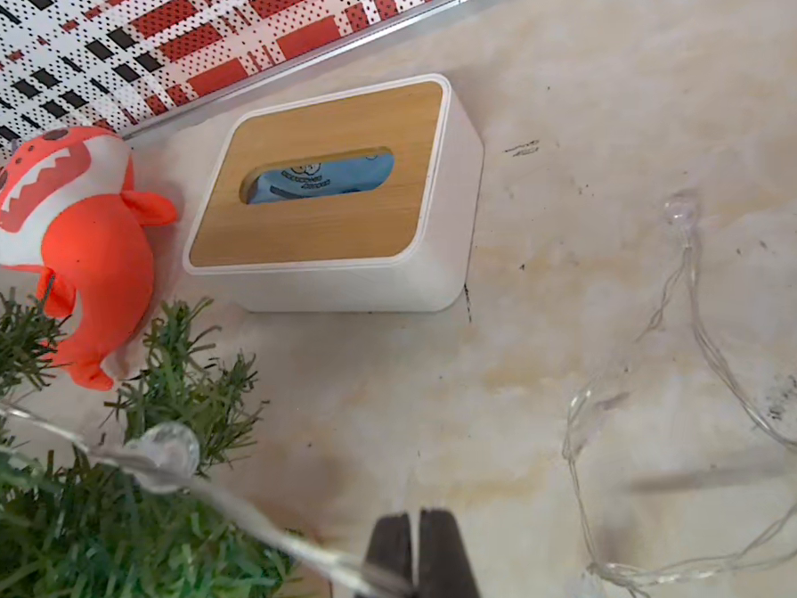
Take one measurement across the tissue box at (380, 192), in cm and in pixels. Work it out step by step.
True span ≈ 18.7 cm
Edges: (205, 193), (476, 192)
Span in the image = √((476 − 205)² + (193 − 192)²) = 271 px
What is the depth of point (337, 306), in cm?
38.3
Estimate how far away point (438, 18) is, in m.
0.522
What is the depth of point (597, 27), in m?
0.411
